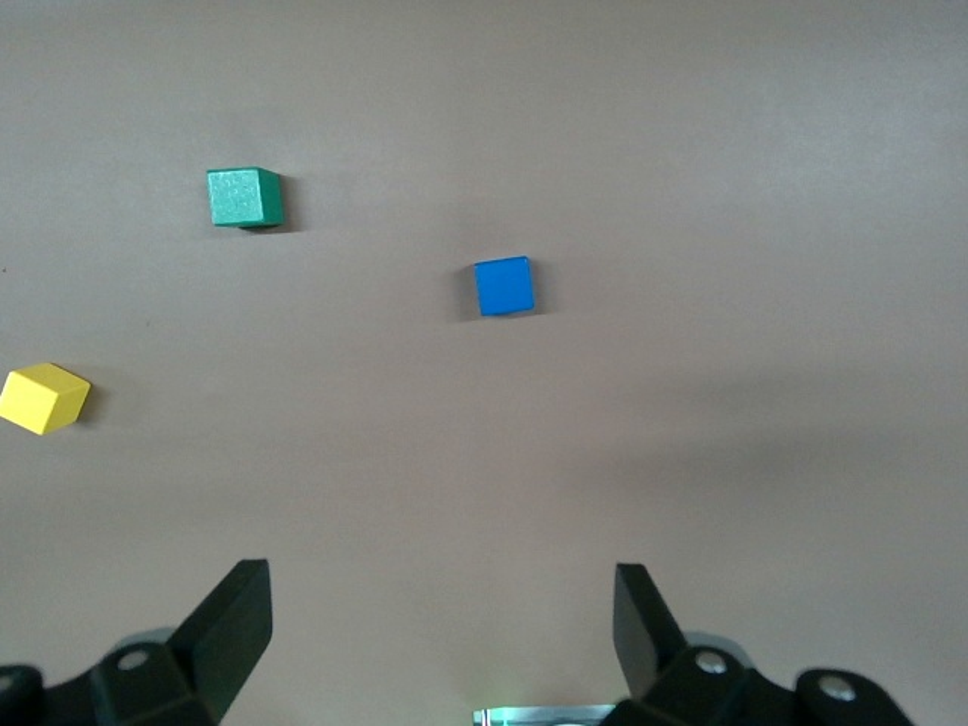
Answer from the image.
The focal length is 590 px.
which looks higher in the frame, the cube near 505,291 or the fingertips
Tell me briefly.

In the frame, the cube near 505,291 appears higher than the fingertips.

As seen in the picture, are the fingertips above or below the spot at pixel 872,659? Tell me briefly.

In the picture, the fingertips are above the spot at pixel 872,659.

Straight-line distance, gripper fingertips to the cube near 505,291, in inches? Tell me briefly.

16 inches, roughly.

